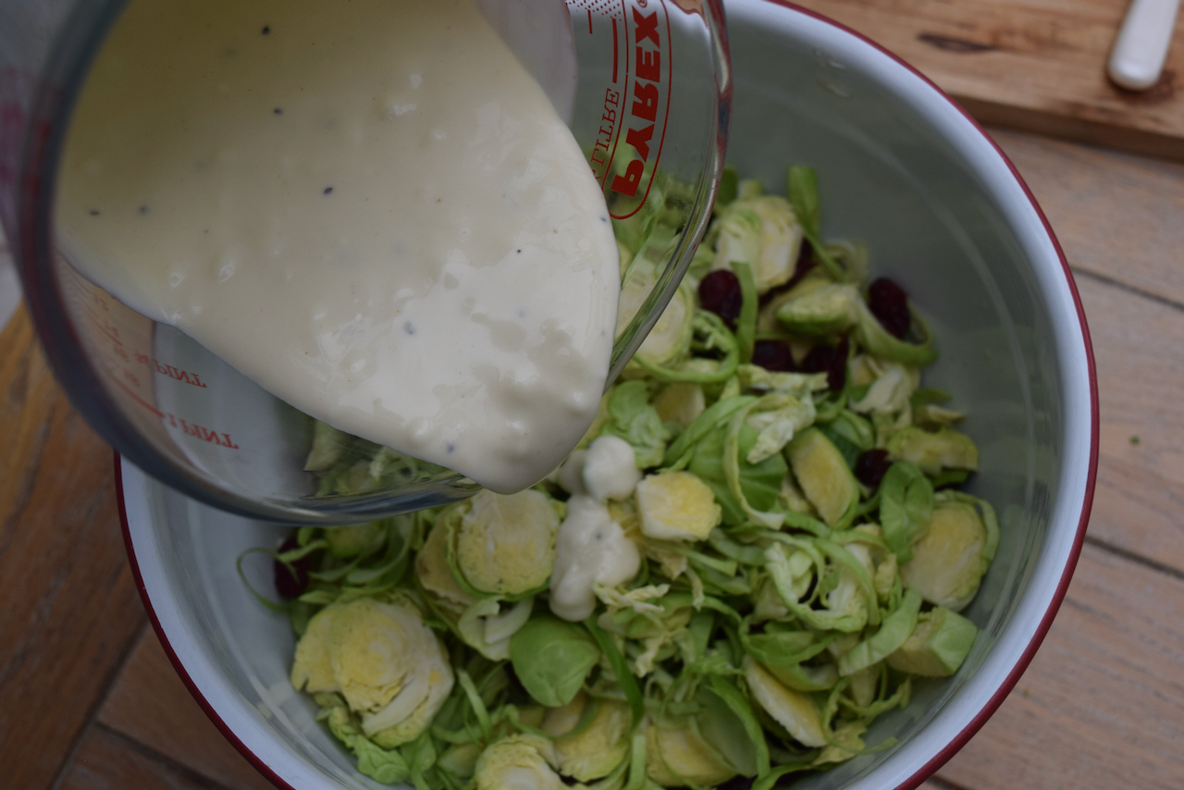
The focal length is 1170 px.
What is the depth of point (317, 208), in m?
0.22
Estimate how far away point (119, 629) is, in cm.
31.1
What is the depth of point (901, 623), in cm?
27.6
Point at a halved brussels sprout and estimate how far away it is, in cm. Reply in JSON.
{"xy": [376, 666], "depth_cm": 27.3}
